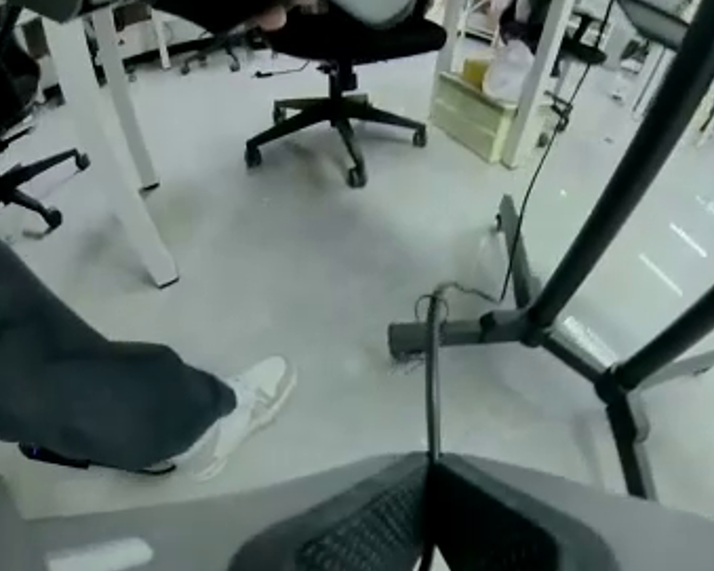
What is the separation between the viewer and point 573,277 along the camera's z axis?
1.304 ft

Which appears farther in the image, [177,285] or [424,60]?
[424,60]

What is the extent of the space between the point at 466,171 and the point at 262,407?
3.210 feet

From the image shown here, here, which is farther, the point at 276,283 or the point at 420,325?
the point at 276,283

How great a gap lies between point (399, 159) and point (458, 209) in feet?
1.062

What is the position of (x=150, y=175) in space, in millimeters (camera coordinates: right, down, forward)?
(-677, -349, 965)

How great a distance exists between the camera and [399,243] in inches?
31.50

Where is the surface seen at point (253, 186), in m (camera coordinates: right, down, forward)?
(-0.317, -0.296, 0.955)

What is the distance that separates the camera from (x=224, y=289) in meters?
0.704

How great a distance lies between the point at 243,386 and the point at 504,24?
192.7 cm

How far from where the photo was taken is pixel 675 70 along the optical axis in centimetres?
18.5

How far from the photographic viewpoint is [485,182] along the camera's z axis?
1.018 m

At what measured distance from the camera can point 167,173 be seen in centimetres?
102.1

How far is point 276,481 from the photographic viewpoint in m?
0.461

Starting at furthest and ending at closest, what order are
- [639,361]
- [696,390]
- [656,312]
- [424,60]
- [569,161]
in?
[424,60]
[569,161]
[656,312]
[696,390]
[639,361]

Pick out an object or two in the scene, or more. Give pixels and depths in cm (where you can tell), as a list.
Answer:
- white shoe (247, 399): 51.1 cm
- thin black cable (430, 382)

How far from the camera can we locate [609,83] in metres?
2.476

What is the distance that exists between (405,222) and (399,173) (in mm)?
254
